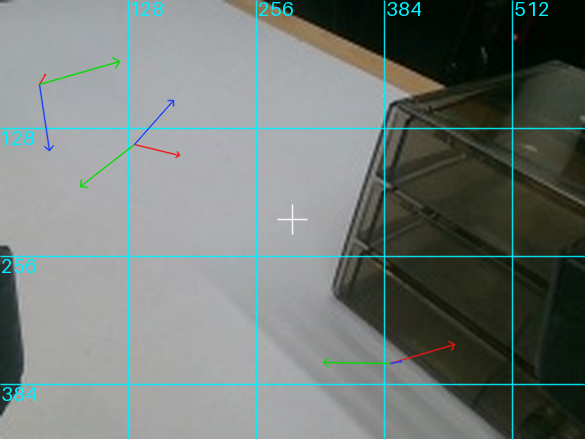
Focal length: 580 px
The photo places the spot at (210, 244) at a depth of 30.4 centimeters.
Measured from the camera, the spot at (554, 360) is 9.0 centimeters away.
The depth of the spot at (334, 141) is 42.8 centimeters.
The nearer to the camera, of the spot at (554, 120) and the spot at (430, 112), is the spot at (430, 112).
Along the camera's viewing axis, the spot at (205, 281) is 28.1 centimeters out.
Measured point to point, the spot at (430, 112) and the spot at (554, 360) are 15.4 centimeters apart.
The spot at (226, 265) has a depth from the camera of 29.3 centimeters.
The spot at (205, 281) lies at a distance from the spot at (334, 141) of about 18.6 centimeters.
